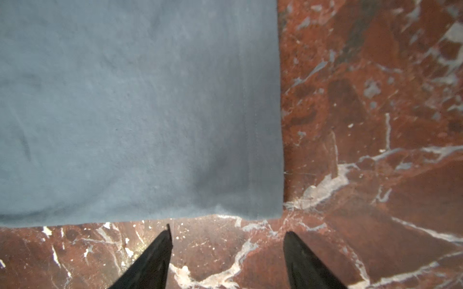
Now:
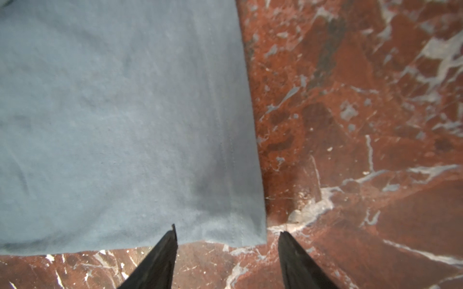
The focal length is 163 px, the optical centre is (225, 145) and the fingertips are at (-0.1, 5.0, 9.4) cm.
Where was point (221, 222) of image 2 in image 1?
[237, 195]
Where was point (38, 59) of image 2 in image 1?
[57, 13]
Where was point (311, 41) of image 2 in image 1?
[343, 17]
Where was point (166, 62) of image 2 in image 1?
[197, 26]
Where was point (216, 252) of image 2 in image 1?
[227, 227]
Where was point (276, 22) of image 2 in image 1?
out of view
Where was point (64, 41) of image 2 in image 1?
out of view
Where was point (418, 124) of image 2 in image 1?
[435, 105]
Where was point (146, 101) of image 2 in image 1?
[171, 66]
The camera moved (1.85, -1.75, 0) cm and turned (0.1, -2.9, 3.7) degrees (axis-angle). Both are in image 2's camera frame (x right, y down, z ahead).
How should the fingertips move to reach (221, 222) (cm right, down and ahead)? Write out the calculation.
In image 1: (237, 195)
Lens distortion: small
Without the rotation = (237, 195) rotated by (-0.1, 2.9, -3.7) degrees = (249, 194)
Shift in x = 249 - 221 = 28 px
Pixels from centre = 249 - 225 = 24 px
Depth = (focal length · move right - pixels from centre · move ahead) / shift = (163 · 1.85 - 24 · 0) / 28 = (301.55 - 0) / 28 = 301.55 / 28 = 10.8 cm
Right of the camera ≈ -0.3 cm
Down from the camera ≈ 4.8 cm
From the fingertips = (right, down, depth) - fingertips = (-0.3, 4.8, 10.8) - (-0.1, 5.0, 9.4) = (-0.2, -0.2, 1.4) cm
Between the fingers? maybe
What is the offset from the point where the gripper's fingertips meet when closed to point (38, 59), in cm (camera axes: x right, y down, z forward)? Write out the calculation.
In image 1: (57, 13)
Lens distortion: small
Without the rotation = (57, 13) rotated by (-0.1, 2.9, -3.7) degrees = (66, 30)
Shift in y = 30 - 59 = -29 px
Pixels from centre = 30 - 145 = -115 px
Depth = (focal length · move down - pixels from centre · move ahead) / shift = (163 · (-1.75) - (-115) · 0) / (-29) = (-285.25 - 0) / (-29) = -285.25 / (-29) = 9.8 cm
Right of the camera ≈ -11.3 cm
Down from the camera ≈ -4.9 cm
From the fingertips = (right, down, depth) - fingertips = (-11.3, -4.9, 9.8) - (-0.1, 5.0, 9.4) = (-11.2, -9.9, 0.4) cm
Between the fingers? no
